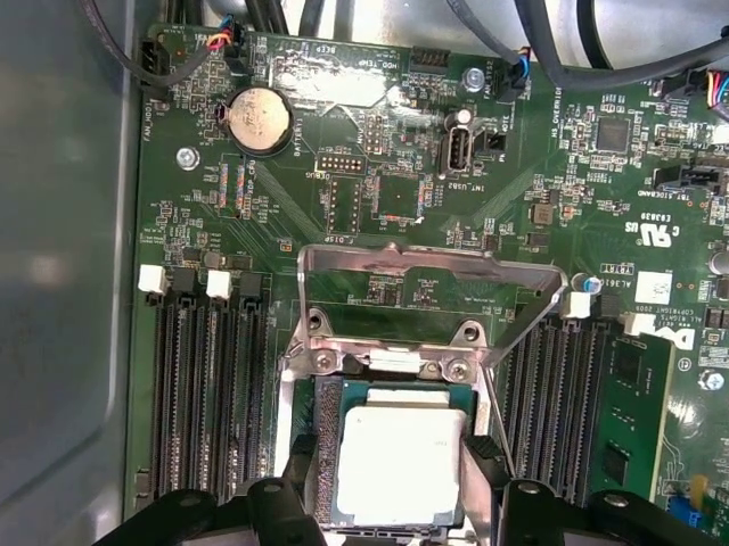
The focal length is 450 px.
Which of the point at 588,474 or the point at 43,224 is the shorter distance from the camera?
the point at 43,224
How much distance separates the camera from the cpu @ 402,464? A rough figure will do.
15 cm
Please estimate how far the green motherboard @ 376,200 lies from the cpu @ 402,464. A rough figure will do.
9 cm
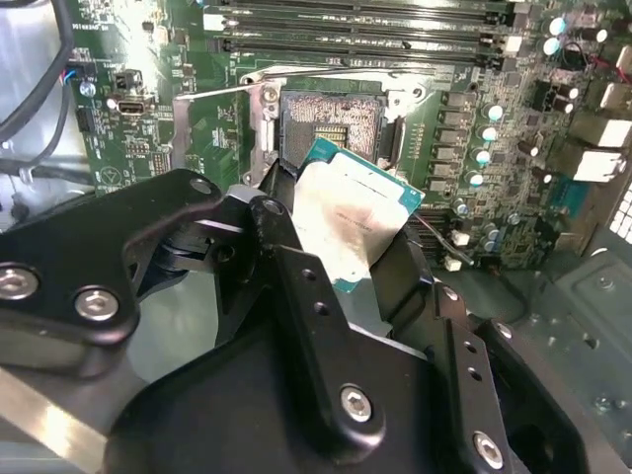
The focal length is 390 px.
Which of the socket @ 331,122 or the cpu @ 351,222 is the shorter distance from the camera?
the cpu
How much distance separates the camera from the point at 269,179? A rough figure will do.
15 cm
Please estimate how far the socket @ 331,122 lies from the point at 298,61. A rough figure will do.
4 cm
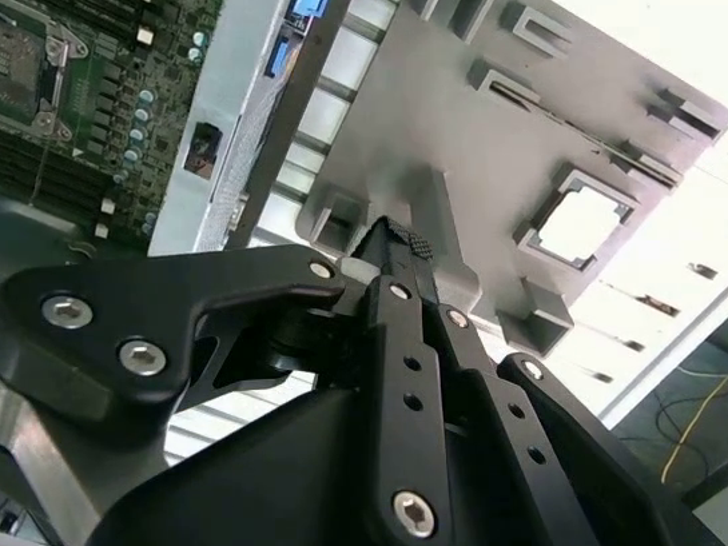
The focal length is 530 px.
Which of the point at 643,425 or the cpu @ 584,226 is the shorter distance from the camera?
the cpu @ 584,226
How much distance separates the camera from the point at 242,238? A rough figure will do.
38 cm
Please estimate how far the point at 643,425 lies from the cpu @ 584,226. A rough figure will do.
151 cm
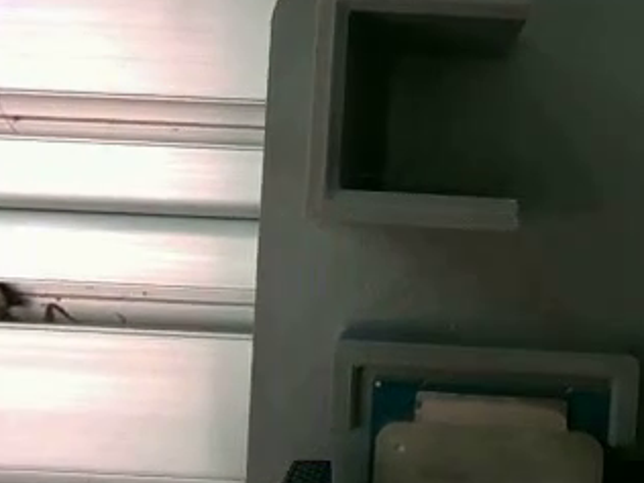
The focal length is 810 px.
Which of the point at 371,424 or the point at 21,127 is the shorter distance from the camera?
the point at 371,424
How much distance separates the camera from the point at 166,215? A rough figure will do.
18 cm
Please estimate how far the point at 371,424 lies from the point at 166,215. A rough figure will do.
6 cm
